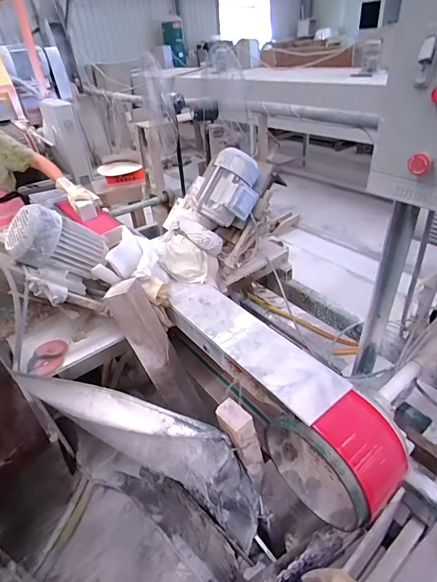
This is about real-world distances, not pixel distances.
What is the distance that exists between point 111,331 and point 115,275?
0.196m

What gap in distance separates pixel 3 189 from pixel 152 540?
1.538 meters

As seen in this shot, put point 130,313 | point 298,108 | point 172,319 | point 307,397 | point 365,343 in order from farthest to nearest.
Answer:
point 298,108
point 365,343
point 172,319
point 130,313
point 307,397

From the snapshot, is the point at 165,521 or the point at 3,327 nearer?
the point at 3,327

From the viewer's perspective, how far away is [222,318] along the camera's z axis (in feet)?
3.232

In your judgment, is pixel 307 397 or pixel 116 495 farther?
pixel 116 495

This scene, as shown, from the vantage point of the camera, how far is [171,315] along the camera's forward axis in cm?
106.3

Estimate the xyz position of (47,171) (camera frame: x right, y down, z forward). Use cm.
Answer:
(-78.5, -54.9, 161.2)

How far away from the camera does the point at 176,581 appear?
110.0 cm

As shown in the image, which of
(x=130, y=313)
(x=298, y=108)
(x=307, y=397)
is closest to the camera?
(x=307, y=397)

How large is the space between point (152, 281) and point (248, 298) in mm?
1137

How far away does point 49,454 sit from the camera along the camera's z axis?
138.4 centimetres

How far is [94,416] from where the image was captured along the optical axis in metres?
0.902

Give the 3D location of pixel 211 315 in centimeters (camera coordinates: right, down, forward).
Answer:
(-2.0, 6.9, 100.0)

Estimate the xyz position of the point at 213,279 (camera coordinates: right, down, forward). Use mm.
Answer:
(-17, -39, 1162)

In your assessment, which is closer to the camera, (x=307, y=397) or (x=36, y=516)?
(x=307, y=397)

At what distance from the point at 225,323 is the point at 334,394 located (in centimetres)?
33.8

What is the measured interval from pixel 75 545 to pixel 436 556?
1.191 m

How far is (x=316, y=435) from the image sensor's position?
71.2 cm

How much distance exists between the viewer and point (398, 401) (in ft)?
4.442

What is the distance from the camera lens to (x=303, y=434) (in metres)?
0.728

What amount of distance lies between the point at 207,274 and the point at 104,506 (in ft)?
3.017

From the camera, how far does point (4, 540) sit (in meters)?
1.209
